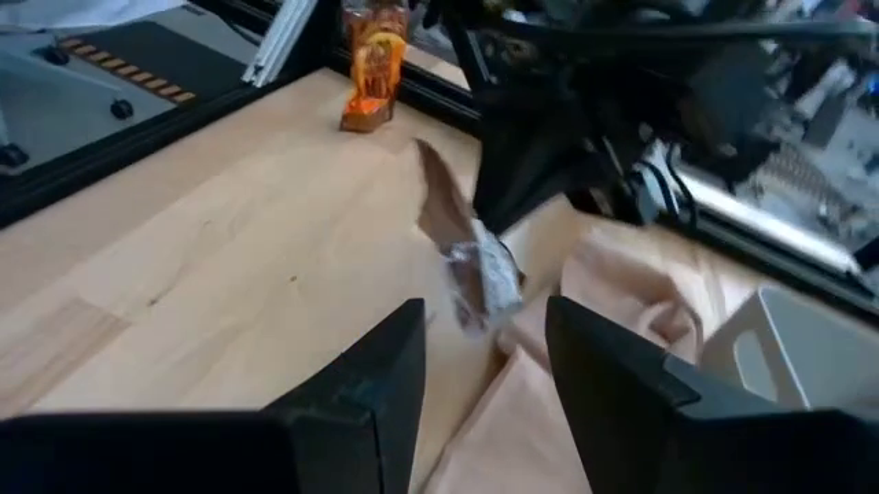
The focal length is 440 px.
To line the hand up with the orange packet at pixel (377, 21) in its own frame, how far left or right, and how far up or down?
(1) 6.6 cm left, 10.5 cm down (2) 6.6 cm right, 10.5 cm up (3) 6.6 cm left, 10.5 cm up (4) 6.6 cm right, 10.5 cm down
3
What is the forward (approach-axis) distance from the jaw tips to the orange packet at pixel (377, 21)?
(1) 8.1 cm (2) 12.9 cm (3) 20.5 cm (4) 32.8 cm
4
